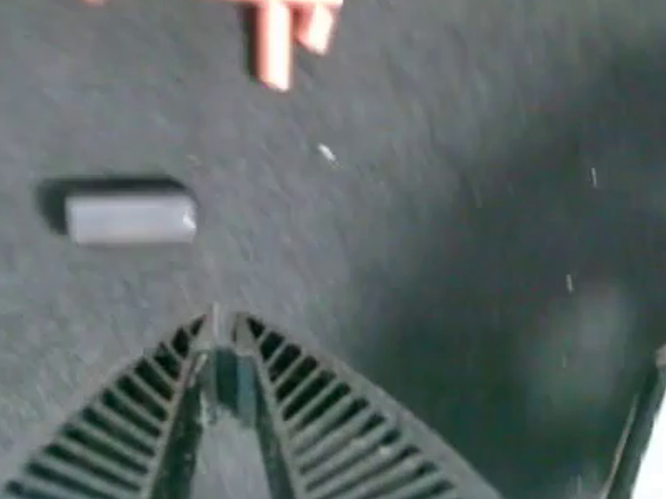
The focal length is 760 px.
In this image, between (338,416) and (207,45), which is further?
(207,45)

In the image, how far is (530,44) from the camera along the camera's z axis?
22.2 centimetres

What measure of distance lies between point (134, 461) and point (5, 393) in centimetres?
16.4

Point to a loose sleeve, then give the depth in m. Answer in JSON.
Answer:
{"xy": [129, 213], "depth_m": 0.219}

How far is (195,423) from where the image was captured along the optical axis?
0.368 ft

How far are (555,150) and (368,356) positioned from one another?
3.40 inches

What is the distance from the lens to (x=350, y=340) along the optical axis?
0.796ft

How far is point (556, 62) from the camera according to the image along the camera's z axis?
225mm

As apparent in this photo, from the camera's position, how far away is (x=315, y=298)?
23.7 cm

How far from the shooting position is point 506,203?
236 millimetres

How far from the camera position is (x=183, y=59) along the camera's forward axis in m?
0.213

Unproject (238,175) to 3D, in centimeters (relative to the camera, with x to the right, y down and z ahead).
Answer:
(-2.8, -2.2, 22.4)

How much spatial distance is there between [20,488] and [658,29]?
211mm

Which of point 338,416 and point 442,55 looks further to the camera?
point 442,55

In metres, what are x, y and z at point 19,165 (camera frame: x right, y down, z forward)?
(-0.091, -0.024, 0.216)

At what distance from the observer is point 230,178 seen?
0.224m

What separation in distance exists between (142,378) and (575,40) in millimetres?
170

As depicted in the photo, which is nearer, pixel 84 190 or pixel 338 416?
pixel 338 416
